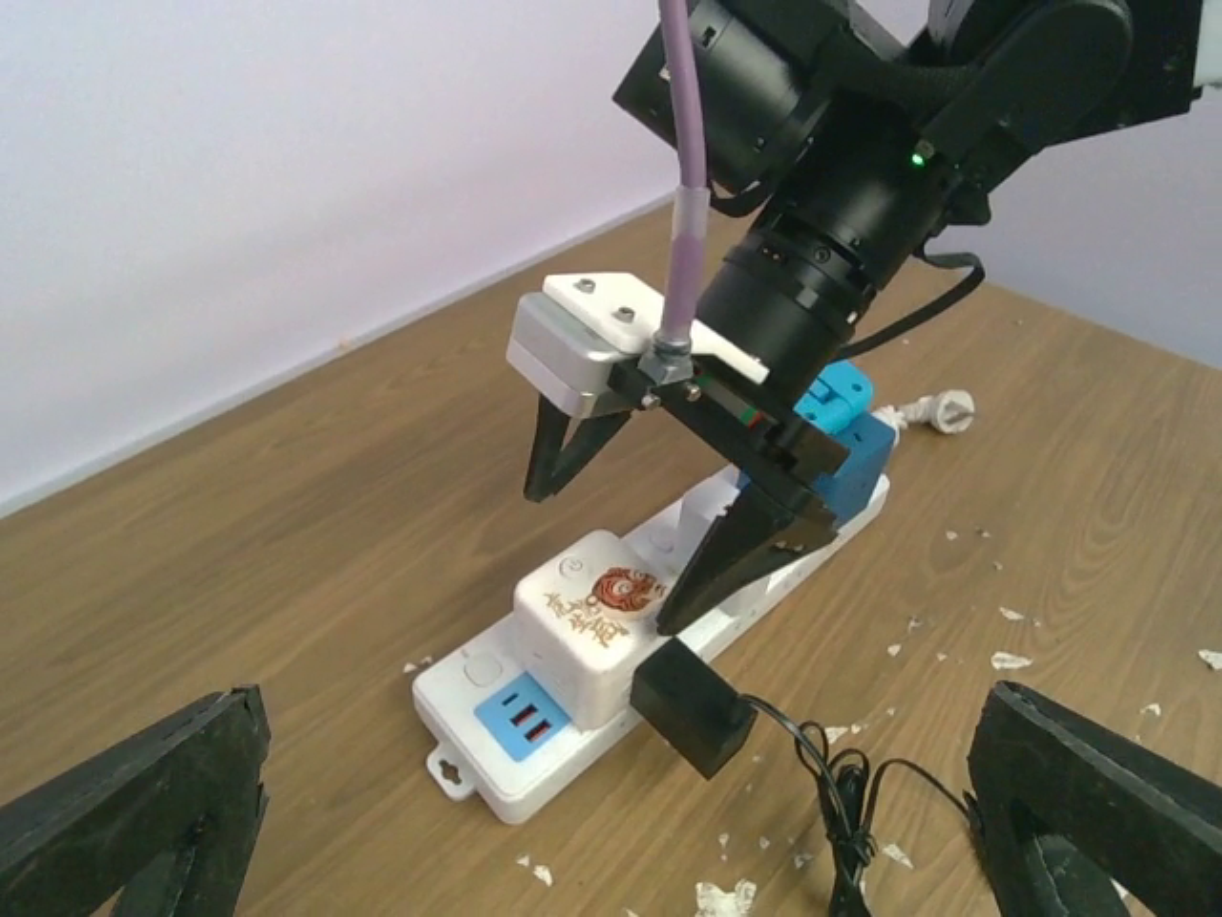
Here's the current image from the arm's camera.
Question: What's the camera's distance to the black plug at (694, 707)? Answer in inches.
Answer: 12.0 in

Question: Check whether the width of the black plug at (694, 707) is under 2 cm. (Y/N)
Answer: N

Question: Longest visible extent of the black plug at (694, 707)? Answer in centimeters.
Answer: 5.1 cm

